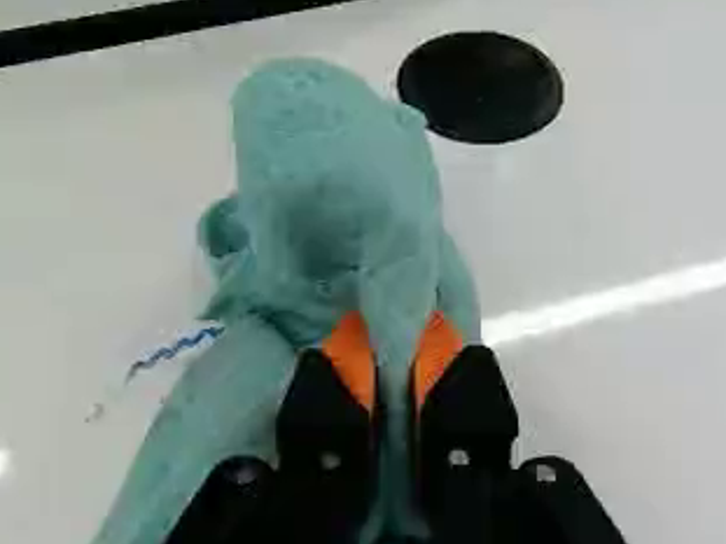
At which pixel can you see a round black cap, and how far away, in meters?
[482, 85], 0.293 meters

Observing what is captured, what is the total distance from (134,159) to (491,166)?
17.5cm

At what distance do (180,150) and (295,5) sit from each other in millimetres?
140

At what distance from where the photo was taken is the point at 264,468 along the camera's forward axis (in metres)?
0.128

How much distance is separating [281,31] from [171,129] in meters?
0.094

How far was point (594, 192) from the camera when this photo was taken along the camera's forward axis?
0.254 m

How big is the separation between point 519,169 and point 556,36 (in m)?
0.109

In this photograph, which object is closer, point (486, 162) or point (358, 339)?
point (358, 339)

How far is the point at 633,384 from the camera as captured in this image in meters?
0.207

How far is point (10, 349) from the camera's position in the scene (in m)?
0.227

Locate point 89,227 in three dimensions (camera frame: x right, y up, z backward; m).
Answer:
(-0.123, 0.021, -0.257)

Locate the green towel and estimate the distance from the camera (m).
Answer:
(334, 183), 0.152 m

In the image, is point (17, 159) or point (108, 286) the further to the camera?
point (17, 159)

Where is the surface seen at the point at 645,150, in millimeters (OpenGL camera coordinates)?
(140, 60, -265)

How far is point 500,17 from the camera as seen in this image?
1.063ft

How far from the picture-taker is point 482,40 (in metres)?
0.312

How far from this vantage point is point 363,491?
120 millimetres

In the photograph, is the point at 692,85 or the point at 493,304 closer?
the point at 493,304

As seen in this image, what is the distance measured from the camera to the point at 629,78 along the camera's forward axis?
292 millimetres
